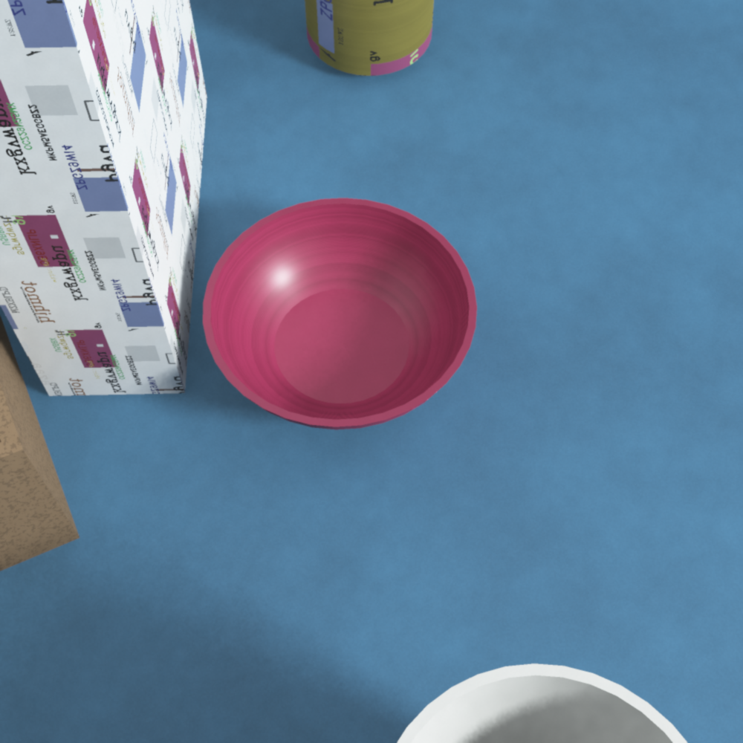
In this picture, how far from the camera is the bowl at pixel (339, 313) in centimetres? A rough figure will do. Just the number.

44

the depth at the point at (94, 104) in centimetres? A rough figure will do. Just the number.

29

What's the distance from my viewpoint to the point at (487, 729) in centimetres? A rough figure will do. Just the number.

31

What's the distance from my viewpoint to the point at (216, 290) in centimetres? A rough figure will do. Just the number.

41

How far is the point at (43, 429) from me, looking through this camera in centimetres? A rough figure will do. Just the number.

42

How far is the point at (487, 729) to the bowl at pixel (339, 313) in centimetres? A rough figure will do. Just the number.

19

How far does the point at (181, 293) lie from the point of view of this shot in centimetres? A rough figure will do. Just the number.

42

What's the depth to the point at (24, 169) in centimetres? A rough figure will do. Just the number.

31

